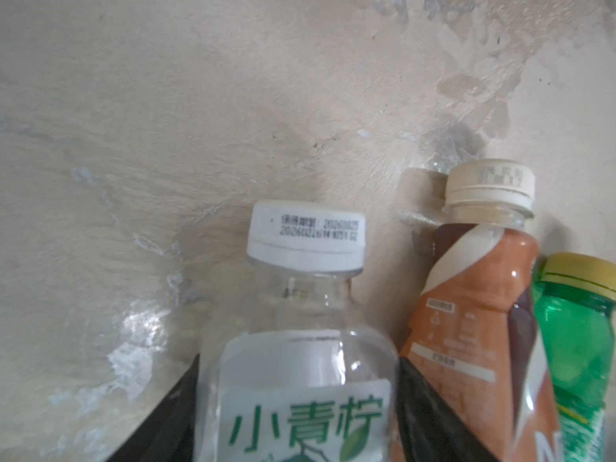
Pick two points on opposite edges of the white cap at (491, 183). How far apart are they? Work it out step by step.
True size ≈ 1.8 cm
Edge pixels: (489, 201), (495, 159)
Size in pixels = √((495 − 489)² + (201 − 159)²) = 42 px
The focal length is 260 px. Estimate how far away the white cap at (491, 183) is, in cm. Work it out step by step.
Distance from the camera = focal length × true size / size in pixels = 260 × 1.8 / 42 = 11.1 cm
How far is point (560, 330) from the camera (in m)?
0.126
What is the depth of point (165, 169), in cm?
10.2
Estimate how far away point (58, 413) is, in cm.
9.8
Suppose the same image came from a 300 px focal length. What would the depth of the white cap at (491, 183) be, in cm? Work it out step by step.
Distance from the camera = focal length × true size / size in pixels = 300 × 1.8 / 42 = 12.9 cm
